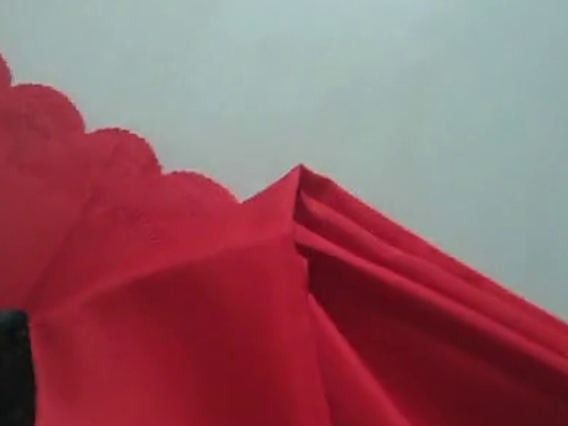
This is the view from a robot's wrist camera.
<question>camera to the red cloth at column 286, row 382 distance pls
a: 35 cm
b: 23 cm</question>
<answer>b</answer>
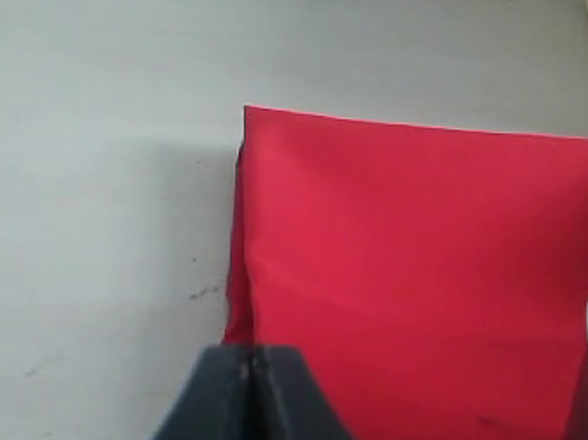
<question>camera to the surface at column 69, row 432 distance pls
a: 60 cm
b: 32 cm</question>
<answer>b</answer>
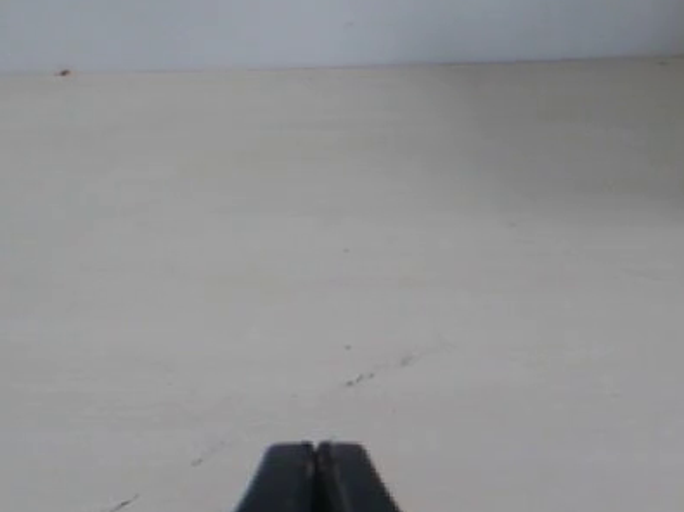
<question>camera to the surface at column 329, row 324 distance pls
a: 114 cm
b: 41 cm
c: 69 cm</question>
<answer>b</answer>
